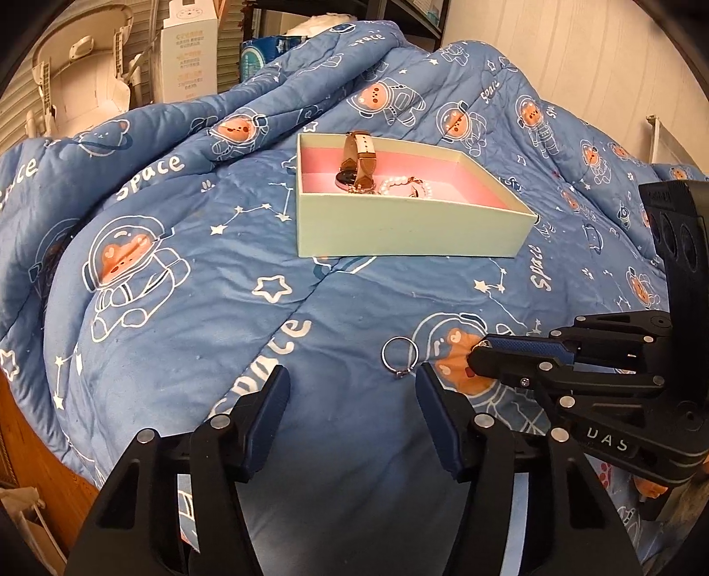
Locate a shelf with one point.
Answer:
[405, 16]

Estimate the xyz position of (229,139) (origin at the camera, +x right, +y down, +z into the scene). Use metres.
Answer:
(-0.138, -0.177, 0.241)

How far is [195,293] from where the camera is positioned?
13.9cm

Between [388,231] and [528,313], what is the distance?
0.126 metres

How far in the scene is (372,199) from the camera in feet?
0.520

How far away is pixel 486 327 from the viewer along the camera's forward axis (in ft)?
0.538

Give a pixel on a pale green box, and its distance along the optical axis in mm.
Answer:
(411, 231), 183 mm

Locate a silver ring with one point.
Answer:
[399, 354]

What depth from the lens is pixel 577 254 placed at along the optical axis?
263mm

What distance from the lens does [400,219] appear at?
17.4 cm

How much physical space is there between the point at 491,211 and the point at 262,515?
0.229 m

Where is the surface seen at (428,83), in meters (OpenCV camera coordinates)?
(0.112, -0.323, 0.301)

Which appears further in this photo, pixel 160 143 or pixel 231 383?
pixel 160 143

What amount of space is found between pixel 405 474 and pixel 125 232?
23.6 cm

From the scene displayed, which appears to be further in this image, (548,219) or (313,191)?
(548,219)

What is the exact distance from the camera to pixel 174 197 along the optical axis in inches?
7.42

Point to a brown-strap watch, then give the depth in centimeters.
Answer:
(359,155), 22.5 centimeters

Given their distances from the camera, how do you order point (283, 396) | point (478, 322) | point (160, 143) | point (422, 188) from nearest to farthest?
1. point (283, 396)
2. point (478, 322)
3. point (160, 143)
4. point (422, 188)

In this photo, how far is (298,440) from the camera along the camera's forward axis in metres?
0.101

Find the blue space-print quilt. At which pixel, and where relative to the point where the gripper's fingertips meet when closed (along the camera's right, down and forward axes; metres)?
(177, 310), offset (-0.098, -0.028, -0.002)

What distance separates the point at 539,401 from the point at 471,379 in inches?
1.70

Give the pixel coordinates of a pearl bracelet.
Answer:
(399, 186)

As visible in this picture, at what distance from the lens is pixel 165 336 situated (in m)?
0.117
